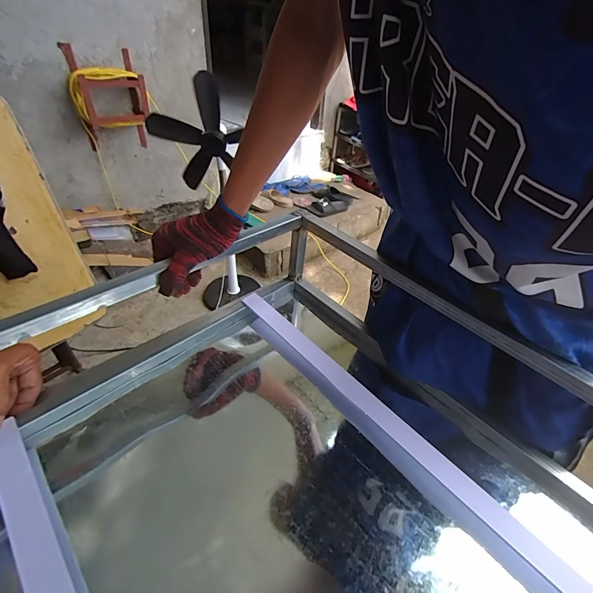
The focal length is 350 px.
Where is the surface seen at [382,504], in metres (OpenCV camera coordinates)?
(0.095, 0.222, 0.388)

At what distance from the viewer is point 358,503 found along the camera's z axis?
0.389m

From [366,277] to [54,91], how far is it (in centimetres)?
158.9

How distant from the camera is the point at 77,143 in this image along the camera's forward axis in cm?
152.1

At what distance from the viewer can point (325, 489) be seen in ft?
1.308

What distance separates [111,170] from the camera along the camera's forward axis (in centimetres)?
162.2

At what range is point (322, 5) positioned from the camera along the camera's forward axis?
30.3cm

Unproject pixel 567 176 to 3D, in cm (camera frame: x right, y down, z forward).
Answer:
(13.0, -5.7, 15.1)

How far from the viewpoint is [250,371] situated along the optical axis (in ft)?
2.258

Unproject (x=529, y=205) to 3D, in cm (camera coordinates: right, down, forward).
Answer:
(13.2, -5.2, 18.2)

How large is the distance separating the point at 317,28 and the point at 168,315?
4.614 ft

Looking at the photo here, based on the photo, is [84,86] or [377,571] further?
[84,86]

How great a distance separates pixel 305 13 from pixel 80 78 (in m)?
1.445

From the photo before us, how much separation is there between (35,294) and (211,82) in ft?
2.590

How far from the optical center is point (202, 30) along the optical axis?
5.062 ft

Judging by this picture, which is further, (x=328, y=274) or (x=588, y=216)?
(x=328, y=274)

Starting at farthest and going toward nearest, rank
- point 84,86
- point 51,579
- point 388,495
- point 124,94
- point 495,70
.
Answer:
point 124,94 > point 84,86 > point 388,495 > point 51,579 > point 495,70

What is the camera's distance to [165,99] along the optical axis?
1.555 meters

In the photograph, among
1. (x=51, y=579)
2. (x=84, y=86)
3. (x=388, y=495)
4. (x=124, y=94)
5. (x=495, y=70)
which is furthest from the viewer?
(x=124, y=94)

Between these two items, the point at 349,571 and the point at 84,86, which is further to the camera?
the point at 84,86

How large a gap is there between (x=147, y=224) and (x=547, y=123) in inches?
78.34

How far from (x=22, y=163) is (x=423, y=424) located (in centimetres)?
100.1

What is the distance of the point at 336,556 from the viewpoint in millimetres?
355
